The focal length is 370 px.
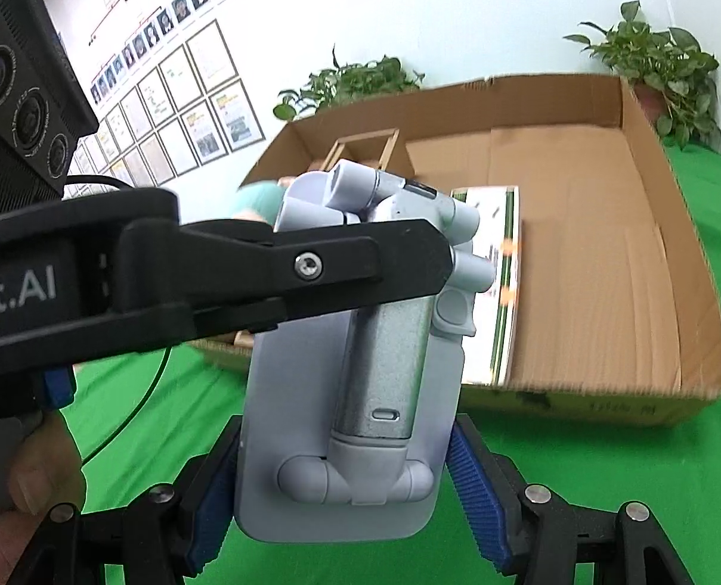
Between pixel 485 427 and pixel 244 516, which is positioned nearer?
pixel 244 516

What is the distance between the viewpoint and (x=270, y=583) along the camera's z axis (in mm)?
160

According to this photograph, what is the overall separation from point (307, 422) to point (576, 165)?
0.350m

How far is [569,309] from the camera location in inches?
9.01

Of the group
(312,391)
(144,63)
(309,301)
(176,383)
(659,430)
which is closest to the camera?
(309,301)

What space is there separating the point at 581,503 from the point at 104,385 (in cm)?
52.7

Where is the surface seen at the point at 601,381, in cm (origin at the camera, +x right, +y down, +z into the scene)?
(15.2, 5.3, 19.0)

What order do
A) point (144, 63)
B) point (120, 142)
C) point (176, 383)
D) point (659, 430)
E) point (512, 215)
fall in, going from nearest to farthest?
point (659, 430) → point (512, 215) → point (176, 383) → point (144, 63) → point (120, 142)

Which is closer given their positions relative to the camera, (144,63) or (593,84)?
(593,84)

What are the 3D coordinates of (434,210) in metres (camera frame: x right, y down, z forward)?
(0.020, -0.023, 0.098)

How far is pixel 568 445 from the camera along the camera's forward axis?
0.181 metres

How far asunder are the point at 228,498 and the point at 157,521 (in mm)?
27

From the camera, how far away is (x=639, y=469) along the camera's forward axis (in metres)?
0.148

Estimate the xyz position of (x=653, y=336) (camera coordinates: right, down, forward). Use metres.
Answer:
(0.197, 0.025, 0.187)

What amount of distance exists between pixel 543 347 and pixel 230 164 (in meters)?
1.711

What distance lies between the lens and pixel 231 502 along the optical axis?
0.087m

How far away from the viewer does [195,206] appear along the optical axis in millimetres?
1881

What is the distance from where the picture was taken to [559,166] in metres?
0.310

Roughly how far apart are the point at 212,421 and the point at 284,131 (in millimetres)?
386

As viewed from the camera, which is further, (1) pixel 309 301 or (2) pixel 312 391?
(2) pixel 312 391

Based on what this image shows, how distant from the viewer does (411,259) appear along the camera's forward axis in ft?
0.275

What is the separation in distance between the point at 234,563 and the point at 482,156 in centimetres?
42.5

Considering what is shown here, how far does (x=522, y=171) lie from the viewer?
326 millimetres
